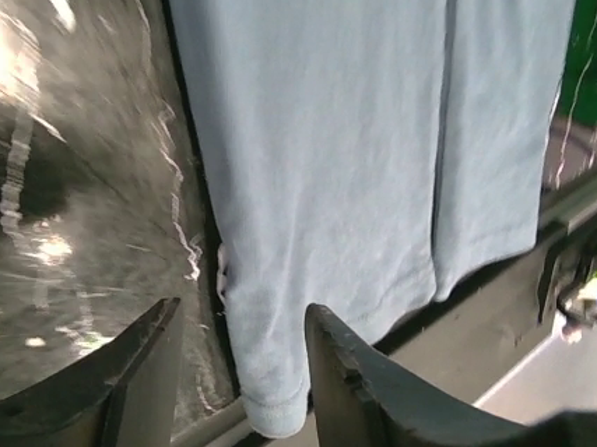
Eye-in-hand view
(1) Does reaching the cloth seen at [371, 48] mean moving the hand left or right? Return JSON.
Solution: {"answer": "right"}
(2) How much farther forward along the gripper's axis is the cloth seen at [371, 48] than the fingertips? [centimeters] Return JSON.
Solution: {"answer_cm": 11.9}
